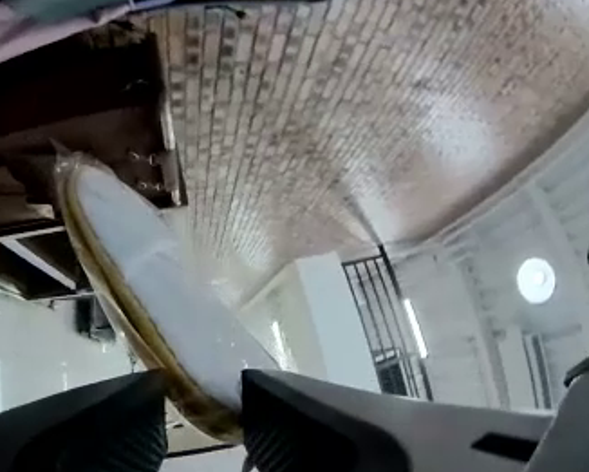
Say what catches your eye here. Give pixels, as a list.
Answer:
- wall (445,8)

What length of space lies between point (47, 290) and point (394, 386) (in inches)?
156.53

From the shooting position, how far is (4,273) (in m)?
0.761

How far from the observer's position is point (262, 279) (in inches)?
161.07

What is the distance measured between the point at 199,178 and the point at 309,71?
0.787 meters

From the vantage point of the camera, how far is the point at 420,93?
4.547 feet

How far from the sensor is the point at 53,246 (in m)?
0.846

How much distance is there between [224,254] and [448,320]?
4.474 meters

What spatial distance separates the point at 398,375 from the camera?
3.552 metres

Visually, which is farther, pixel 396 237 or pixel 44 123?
pixel 396 237

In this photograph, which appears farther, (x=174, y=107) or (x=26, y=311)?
(x=26, y=311)

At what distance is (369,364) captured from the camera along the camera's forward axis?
10.841 feet

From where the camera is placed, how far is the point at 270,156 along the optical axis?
1.467 m

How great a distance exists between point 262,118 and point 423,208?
273.3 cm

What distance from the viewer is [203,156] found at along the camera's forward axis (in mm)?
1263

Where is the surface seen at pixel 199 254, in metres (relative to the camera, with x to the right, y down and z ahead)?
(-0.871, 0.174, 2.422)

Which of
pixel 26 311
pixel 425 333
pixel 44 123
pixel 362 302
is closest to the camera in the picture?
pixel 44 123

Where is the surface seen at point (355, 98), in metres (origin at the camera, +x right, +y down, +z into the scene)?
(0.317, -0.650, 1.274)
